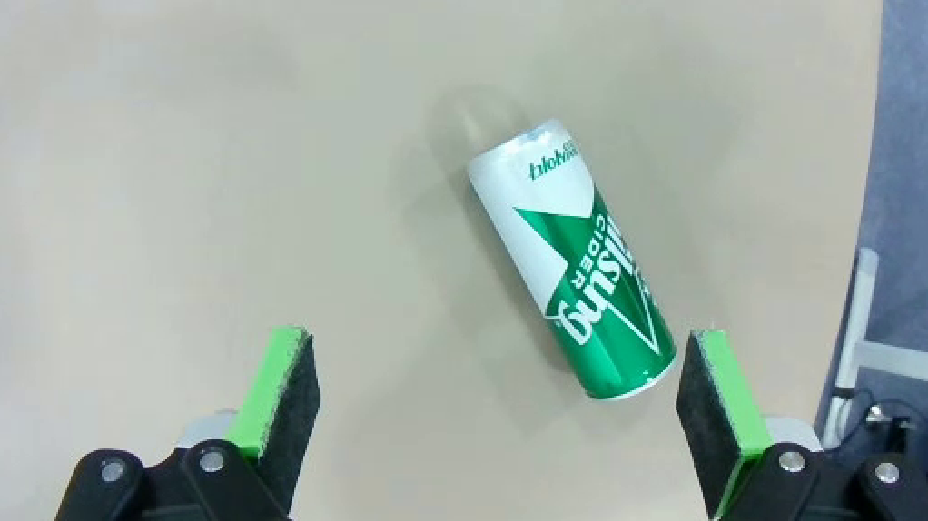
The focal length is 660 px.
1. I'd like the distance from the camera to the can. Round it. Don't use digits.
Eleven inches.
2. Is the breadth of the can smaller than 4 inches?
Yep.
3. Along whichever side is longest, how long is the can? Round it. Don't use digits.
Five inches.
